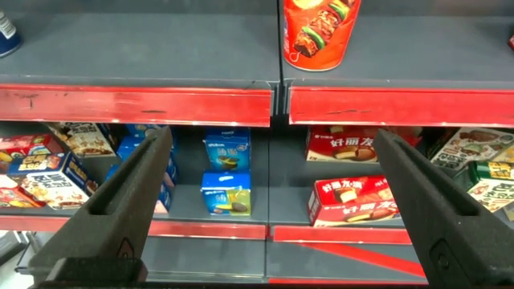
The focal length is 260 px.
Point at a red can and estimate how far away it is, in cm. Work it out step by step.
Pixel: (320, 32)
Edge pixels: (284, 35), (350, 35)
Size in pixels = 350 - 284 = 66 px
Actual size ≈ 6.4 cm
Distance = focal length × actual size / size in pixels = 260 × 6.4 / 66 = 25.2 cm
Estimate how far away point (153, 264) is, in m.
0.879
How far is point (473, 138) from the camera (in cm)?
54.9
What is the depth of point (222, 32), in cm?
33.1
